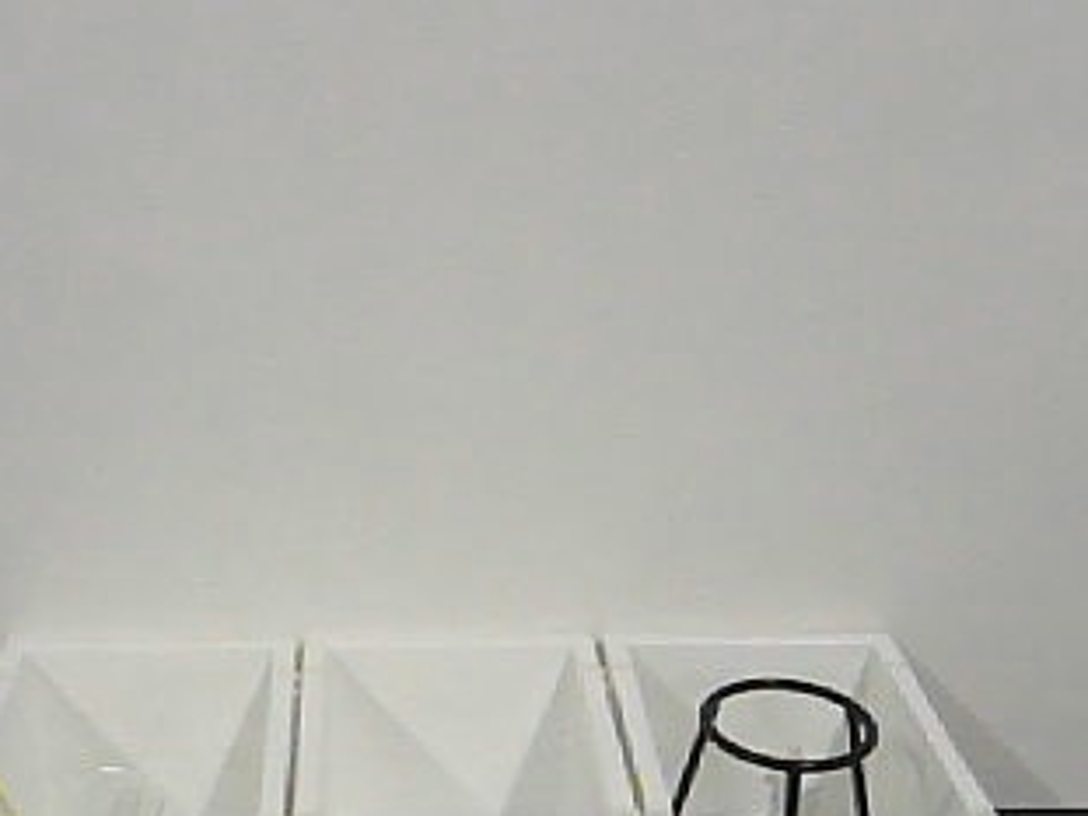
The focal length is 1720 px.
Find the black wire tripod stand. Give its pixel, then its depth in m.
(844, 761), 0.925 m
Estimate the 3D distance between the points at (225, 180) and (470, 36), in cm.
13.2
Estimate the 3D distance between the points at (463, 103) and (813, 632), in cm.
32.9
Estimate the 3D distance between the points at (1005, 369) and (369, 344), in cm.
32.0
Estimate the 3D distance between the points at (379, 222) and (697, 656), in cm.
28.1
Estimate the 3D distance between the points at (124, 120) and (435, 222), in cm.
15.3
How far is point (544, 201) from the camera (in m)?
0.823
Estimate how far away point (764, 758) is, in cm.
92.2
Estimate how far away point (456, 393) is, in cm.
86.1
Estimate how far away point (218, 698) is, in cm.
91.1
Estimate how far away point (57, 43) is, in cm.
78.9
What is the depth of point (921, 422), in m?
0.872
